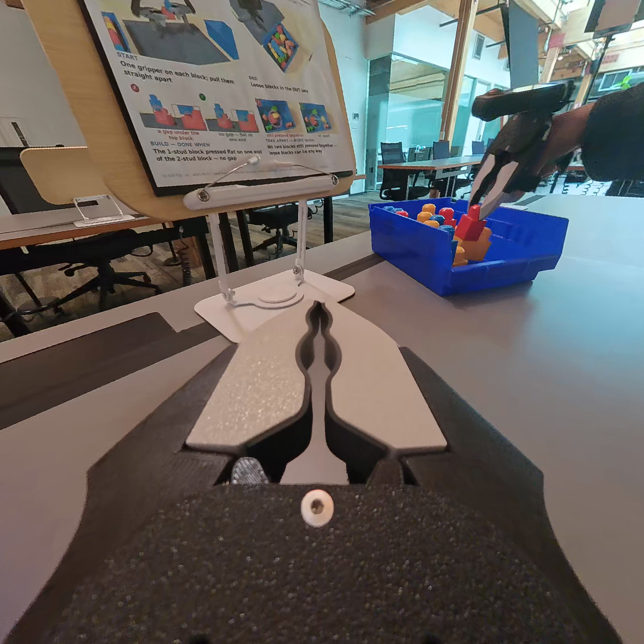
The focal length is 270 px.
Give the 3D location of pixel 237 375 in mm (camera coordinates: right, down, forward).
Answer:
(-26, 16, 82)

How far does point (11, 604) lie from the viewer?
14.6cm

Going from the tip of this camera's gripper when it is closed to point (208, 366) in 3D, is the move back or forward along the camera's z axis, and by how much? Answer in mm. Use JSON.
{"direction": "back", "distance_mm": 58}

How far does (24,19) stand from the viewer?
4.010 metres

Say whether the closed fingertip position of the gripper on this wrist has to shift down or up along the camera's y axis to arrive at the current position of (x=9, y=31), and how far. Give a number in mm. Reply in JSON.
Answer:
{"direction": "up", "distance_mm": 4260}

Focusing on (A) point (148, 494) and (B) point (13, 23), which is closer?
(A) point (148, 494)

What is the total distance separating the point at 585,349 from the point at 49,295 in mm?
3126

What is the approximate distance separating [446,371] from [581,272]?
429 millimetres

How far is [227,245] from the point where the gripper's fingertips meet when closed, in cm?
204.2

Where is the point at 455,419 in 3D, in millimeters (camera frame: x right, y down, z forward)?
(35, 25, 70)

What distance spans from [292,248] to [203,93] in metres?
2.802

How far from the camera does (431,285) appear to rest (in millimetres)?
444

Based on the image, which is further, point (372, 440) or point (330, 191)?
point (330, 191)

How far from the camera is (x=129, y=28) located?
247 millimetres

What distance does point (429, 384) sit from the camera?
0.264 feet

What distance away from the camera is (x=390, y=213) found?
509 mm

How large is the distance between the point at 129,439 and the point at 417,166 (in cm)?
347.6

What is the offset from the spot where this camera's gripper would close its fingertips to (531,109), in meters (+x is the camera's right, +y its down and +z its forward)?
(0.288, -0.282, 0.227)

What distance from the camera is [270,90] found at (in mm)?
333

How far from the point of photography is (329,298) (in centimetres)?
43.2

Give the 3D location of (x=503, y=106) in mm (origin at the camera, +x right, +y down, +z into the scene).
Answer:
(245, -291, 364)

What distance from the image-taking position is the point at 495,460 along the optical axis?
61mm

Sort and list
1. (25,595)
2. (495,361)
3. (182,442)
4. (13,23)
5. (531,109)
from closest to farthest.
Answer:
(182,442)
(25,595)
(495,361)
(531,109)
(13,23)

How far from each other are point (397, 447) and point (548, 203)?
1.598m

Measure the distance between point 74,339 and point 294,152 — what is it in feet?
1.265

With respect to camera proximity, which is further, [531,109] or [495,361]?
[531,109]

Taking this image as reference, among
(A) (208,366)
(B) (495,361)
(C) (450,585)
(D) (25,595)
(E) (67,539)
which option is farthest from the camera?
(B) (495,361)
